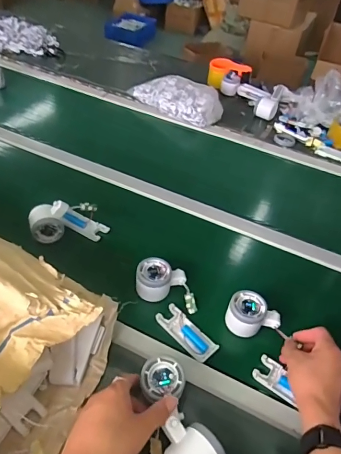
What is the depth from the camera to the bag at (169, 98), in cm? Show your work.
Edge pixels: (131, 87), (220, 119)
Real size across the view ~ 28.4 cm
Apparent size = sqrt((220 - 131)**2 + (119 - 87)**2) = 95 px
Focal length ~ 380 px
Distance = focal length * real size / apparent size = 380 * 28.4 / 95 = 113.6 cm
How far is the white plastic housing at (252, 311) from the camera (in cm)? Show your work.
Edge pixels: (224, 316), (280, 316)
Real size across the view ~ 8.8 cm
Apparent size = 280 - 224 = 56 px
Distance = focal length * real size / apparent size = 380 * 8.8 / 56 = 59.7 cm
